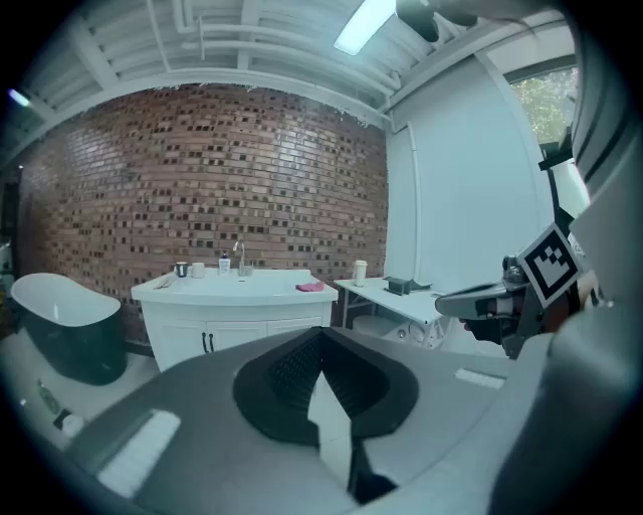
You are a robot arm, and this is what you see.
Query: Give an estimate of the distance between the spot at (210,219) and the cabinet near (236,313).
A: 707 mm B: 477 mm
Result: A
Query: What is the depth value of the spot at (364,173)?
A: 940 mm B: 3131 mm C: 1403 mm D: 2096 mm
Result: C
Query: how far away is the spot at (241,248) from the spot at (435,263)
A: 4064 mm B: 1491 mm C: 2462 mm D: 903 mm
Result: B
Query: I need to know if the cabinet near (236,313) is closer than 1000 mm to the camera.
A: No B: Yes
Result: B
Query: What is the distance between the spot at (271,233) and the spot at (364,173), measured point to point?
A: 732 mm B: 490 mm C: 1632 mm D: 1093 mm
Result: D
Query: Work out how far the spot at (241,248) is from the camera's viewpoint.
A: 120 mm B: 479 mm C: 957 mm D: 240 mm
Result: C
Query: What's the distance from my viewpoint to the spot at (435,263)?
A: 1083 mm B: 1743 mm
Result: A
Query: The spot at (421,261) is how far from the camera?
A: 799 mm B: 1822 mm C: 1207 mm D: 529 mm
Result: C
